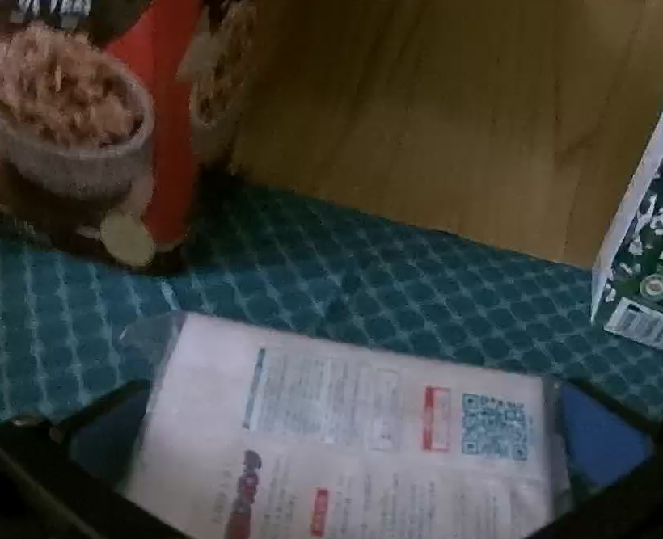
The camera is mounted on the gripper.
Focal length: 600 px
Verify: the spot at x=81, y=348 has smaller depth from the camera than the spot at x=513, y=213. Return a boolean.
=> true
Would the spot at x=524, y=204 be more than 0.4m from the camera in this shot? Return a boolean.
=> false
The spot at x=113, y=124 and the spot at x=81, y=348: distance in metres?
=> 0.069m
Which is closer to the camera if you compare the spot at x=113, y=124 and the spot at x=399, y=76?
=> the spot at x=113, y=124
